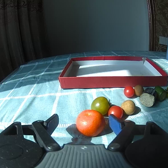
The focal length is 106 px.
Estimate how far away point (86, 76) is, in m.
0.338
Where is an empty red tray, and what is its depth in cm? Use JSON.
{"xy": [113, 83], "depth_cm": 26.0}
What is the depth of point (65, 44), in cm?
120.5
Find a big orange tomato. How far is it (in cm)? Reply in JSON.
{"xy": [90, 122], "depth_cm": 14.1}
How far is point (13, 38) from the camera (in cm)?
64.3
